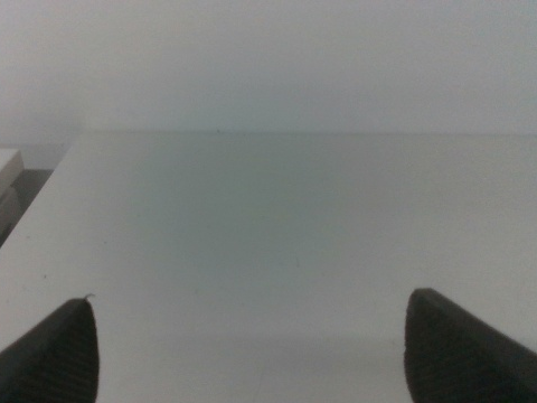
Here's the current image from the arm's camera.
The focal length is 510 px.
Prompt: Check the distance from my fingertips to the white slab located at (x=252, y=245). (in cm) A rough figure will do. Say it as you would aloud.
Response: thirty-one centimetres

